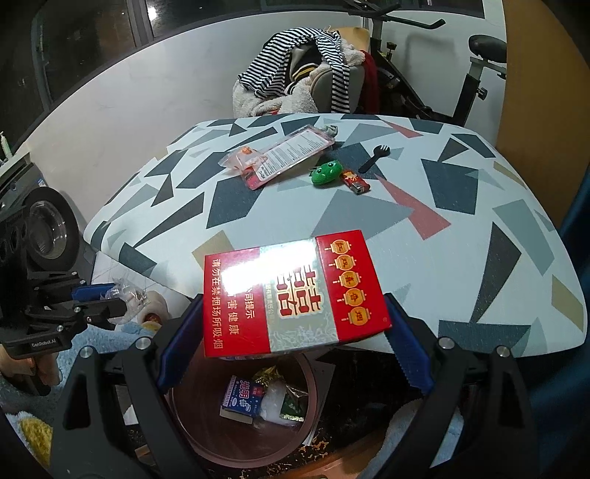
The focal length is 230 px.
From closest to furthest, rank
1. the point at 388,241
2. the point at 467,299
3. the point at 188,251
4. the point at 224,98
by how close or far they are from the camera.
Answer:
the point at 467,299 < the point at 388,241 < the point at 188,251 < the point at 224,98

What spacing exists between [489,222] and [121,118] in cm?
146.4

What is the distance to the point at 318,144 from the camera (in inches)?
13.95

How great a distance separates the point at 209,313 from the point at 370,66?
3.445 feet

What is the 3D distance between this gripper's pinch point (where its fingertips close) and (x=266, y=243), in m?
0.139

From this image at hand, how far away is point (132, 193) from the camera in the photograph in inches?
17.59

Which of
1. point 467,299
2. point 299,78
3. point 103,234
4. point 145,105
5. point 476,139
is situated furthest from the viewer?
point 145,105

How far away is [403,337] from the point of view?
8.1 cm

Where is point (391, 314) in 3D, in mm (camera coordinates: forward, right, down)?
(94, 45, 36)

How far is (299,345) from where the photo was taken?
3.51 inches

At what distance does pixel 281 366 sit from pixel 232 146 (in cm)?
53.3

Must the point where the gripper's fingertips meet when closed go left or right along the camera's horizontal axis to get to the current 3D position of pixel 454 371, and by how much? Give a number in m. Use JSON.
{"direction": "right", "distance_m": 0.051}

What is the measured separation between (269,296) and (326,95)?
80.3cm

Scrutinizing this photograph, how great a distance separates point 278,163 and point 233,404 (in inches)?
19.66

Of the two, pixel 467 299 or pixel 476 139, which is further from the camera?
pixel 476 139

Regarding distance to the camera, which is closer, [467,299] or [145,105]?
[467,299]

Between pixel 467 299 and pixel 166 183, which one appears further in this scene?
pixel 166 183

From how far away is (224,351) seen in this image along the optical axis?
8.7 cm

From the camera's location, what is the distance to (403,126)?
45.8 cm

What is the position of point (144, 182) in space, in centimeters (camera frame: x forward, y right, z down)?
(46.9, -37.9, -13.4)

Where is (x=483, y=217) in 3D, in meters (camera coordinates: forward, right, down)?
(0.227, 0.253, -0.026)

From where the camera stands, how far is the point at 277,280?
4.19 inches

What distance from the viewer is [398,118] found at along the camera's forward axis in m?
0.503

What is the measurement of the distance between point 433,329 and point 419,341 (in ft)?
0.388

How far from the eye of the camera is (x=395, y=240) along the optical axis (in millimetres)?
231

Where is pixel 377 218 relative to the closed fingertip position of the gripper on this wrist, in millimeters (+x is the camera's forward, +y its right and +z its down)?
(129, 97, -58)

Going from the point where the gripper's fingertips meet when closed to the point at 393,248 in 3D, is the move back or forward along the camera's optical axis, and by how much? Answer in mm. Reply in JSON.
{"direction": "forward", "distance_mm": 95}
